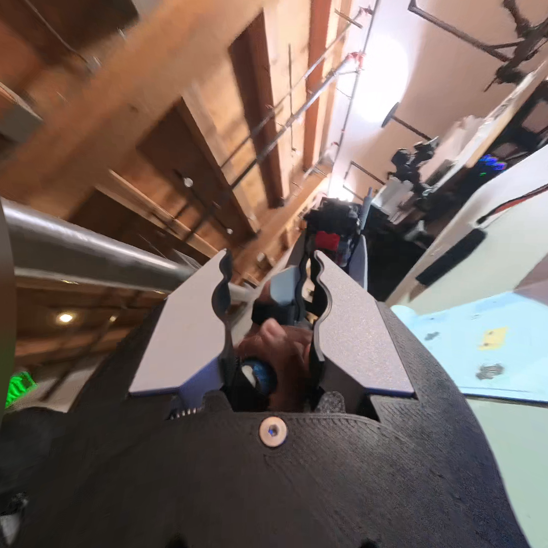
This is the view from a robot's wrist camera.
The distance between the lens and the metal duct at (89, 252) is 183cm.
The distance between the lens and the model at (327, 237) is 16cm.
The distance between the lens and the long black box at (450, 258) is 41cm.
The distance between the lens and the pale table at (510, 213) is 36cm.
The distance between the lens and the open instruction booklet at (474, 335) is 24cm.
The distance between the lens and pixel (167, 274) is 300cm.
